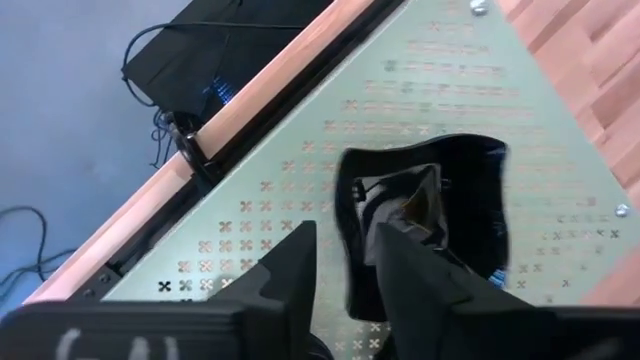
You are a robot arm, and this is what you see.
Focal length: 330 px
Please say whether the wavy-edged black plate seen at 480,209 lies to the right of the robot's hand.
Yes.
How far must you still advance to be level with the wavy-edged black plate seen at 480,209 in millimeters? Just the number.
51
